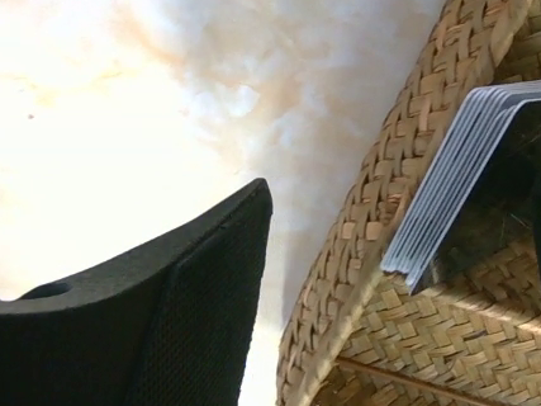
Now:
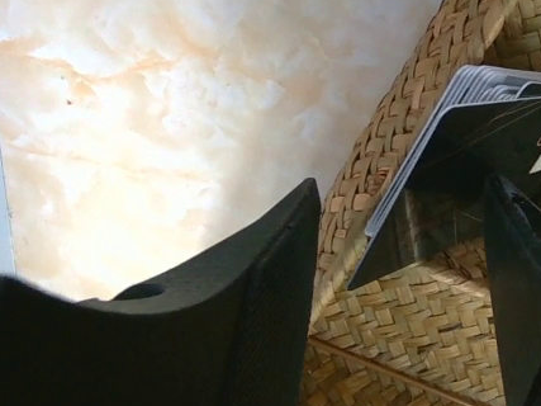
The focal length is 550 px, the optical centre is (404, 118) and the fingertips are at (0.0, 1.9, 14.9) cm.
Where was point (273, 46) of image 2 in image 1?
[243, 49]
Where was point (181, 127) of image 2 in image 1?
[153, 138]
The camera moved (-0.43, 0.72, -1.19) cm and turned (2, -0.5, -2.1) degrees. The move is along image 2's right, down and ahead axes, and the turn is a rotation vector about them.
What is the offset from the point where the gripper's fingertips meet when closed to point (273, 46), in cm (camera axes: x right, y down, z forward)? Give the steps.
Same point in image 1: (243, 49)
Lens distortion: small
Corrected for the turn = (243, 49) rotated by (-2, 0.5, 2.1) degrees = (251, 63)
Disparity in x = 251 − 273 = -22 px
Pixels from centre = 251 − 404 = -153 px
Depth = (focal length × move right − pixels from centre × move ahead) / disparity = (550 × (-0.43) − (-153) × (-1.19)) / (-22) = (-236.5 − 182.07) / (-22) = -418.57 / (-22) = 19.0 cm
Right of the camera = (x − centre x) × depth / focal length = (273 − 404) × 19.0 / 550 = -4.5 cm
Down from the camera = (y − centre y) × depth / focal length = (46 − 118) × 19.0 / 550 = -2.5 cm
From the fingertips = (right, down, depth) − fingertips = (-4.5, -2.5, 19.0) − (0.0, 1.9, 14.9) = (-4.5, -4.4, 4.1) cm
Is that point where the fingertips would close? no
